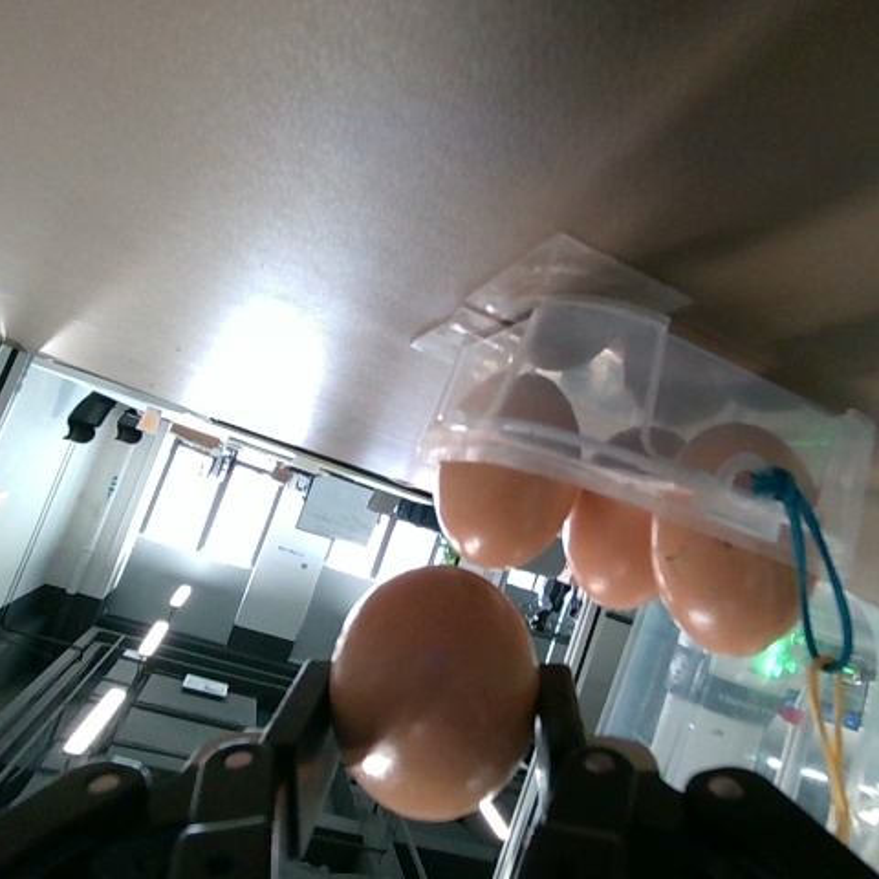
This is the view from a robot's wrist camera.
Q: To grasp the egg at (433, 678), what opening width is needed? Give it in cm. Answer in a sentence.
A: The span of the egg at (433, 678) from edge to edge is 4.1 cm.
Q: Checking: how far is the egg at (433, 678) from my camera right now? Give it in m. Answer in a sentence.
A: Measured from the camera, the egg at (433, 678) is 0.135 m away.
